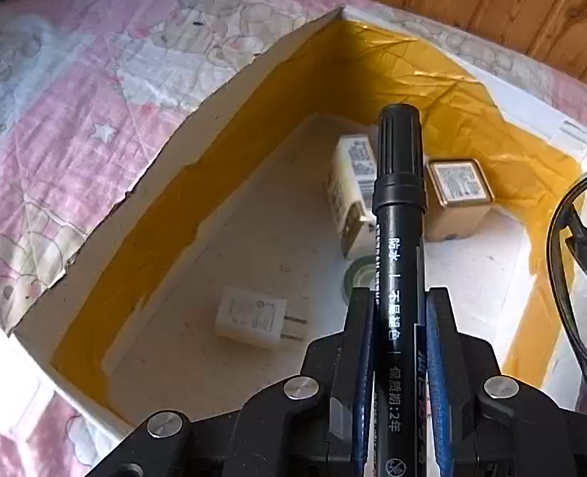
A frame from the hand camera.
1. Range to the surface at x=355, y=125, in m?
0.380 m
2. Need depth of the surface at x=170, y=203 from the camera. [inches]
9.8 in
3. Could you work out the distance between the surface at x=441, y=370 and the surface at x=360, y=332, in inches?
0.9 in
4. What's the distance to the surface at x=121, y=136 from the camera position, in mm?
363 mm
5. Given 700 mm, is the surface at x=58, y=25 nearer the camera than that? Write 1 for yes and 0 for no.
1
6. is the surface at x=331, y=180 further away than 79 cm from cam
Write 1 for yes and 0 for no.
0
